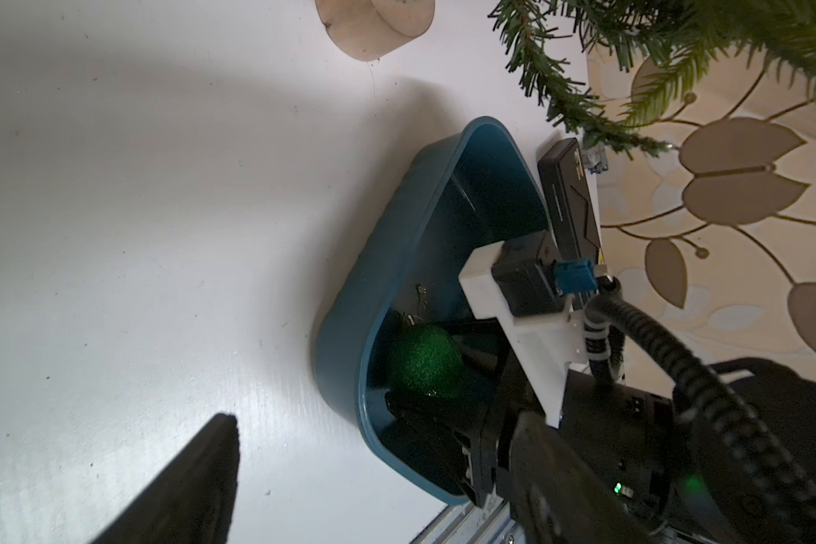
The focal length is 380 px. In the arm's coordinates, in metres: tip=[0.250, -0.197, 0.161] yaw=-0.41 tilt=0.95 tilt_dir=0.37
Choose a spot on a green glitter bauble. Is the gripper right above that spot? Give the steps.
Green glitter bauble: pixel (426, 357)
Spot straight below the gripper: (178, 350)
Offset right in the image ≈ 0.150 m
Offset up in the image ≈ -0.018 m
Image right, in the arm's axes = (cos(yaw), sin(yaw)) = (cos(-0.41), sin(-0.41)) = (0.917, -0.399)
Image up, in the arm's axes = (-sin(yaw), cos(yaw)) = (0.399, 0.917)
Move = offset right × image right + offset up × image up = 0.150 × (0.917, -0.399) + (-0.018) × (0.399, 0.917) = (0.130, -0.076) m
New position = tip + move = (0.250, -0.197) + (0.130, -0.076) = (0.380, -0.273) m
Distance to move = √(0.130² + (-0.076)²) = 0.151 m
Lined up (within 0.02 m)? 0.151 ≥ 0.02, so no
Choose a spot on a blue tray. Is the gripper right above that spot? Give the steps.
Blue tray: pixel (464, 202)
Spot straight below the gripper: (178, 350)
Offset right in the image ≈ 0.252 m
Offset up in the image ≈ 0.102 m
Image right, in the arm's axes = (cos(yaw), sin(yaw)) = (cos(-0.41), sin(-0.41)) = (0.917, -0.399)
Image up, in the arm's axes = (-sin(yaw), cos(yaw)) = (0.399, 0.917)
Move = offset right × image right + offset up × image up = 0.252 × (0.917, -0.399) + 0.102 × (0.399, 0.917) = (0.272, -0.007) m
New position = tip + move = (0.250, -0.197) + (0.272, -0.007) = (0.522, -0.204) m
Distance to move = √(0.272² + (-0.007)²) = 0.272 m
Lined up (within 0.02 m)? 0.272 ≥ 0.02, so no
